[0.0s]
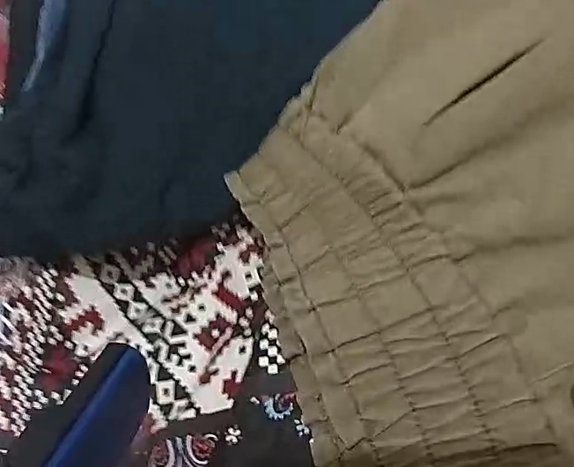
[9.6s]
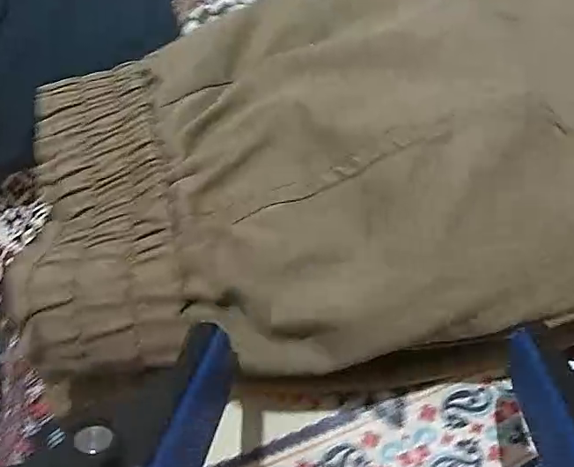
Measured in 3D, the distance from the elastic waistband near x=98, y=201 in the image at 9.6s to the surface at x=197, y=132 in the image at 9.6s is 4.5 cm.
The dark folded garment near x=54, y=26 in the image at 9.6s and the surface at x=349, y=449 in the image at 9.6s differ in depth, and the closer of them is the surface at x=349, y=449 in the image at 9.6s.
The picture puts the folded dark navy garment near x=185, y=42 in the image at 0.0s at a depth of 29.6 cm.
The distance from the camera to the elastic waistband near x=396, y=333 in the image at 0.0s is 14.5 cm.
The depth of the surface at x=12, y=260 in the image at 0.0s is 29.3 cm.
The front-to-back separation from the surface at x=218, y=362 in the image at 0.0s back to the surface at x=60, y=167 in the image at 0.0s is 5.4 cm.
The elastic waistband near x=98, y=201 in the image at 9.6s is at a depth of 18.8 cm.
